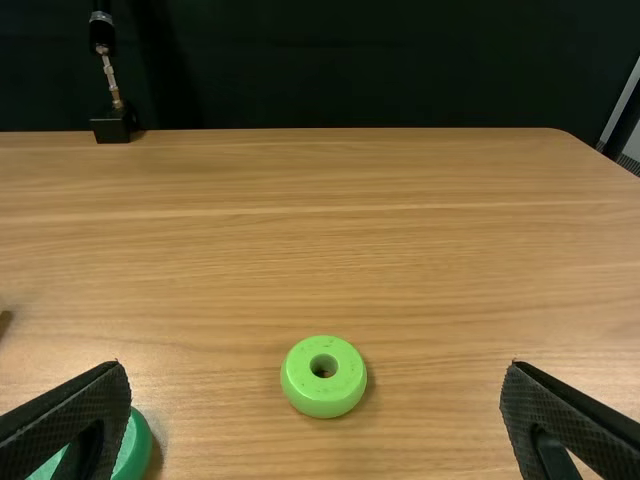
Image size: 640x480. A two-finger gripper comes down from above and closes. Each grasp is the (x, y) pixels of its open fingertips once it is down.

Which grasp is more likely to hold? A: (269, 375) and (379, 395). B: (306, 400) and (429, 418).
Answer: A

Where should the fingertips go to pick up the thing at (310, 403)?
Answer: [[265, 377], [381, 387]]

